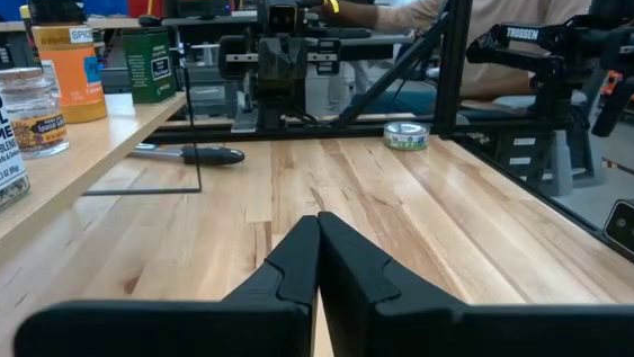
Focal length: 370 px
Where should a highlight box go to cover the green-lidded spice jar located at <145, 41>, left or right? Answer: left
If a right-to-left scan line sweeps across the photo, does it pass the gripper after or before the lid located at <53, 9>? Answer: before
If this photo were printed mirror-reversed across a two-page spread, which page would the green-lidded spice jar located at <145, 41> be on, right or left? Answer: right
Which answer, left or right, is the mistaken side of the gripper where the lid located at <53, 9> sits in the camera view? Answer: right
